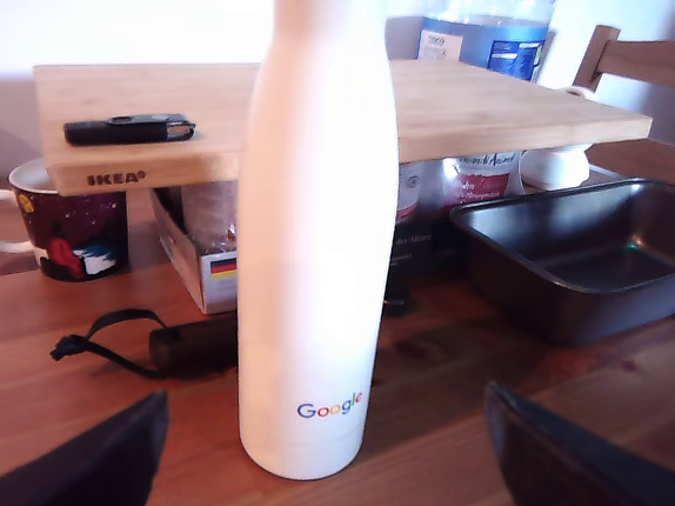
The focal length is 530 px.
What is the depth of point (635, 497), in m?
0.08
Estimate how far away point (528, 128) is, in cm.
39.5
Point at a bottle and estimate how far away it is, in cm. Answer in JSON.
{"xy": [318, 181], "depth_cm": 19.6}
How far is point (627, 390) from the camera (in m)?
0.36
